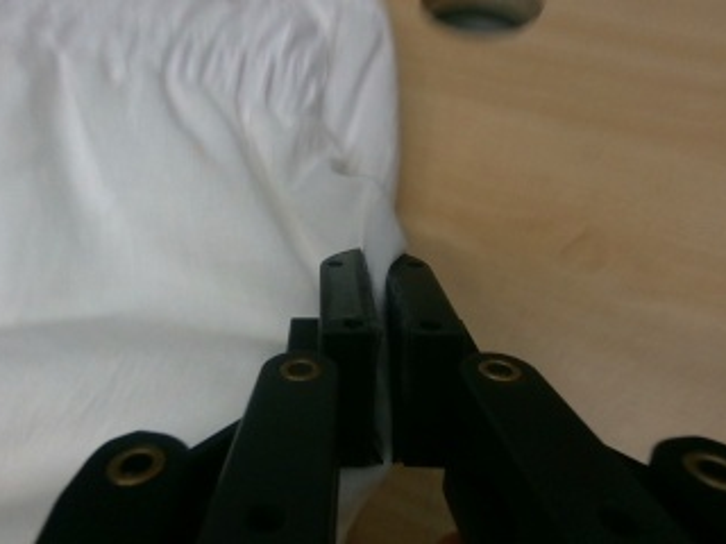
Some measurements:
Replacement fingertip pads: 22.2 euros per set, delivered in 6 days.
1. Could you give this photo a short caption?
Robot gripper pinching white fabric
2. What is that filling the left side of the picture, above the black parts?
A white cloth with a gathered edge
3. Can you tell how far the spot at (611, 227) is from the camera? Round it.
Maybe 6 inches.
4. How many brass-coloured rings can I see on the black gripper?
There are four brass-coloured rings.
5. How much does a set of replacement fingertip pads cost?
A set costs 22.2 euros.
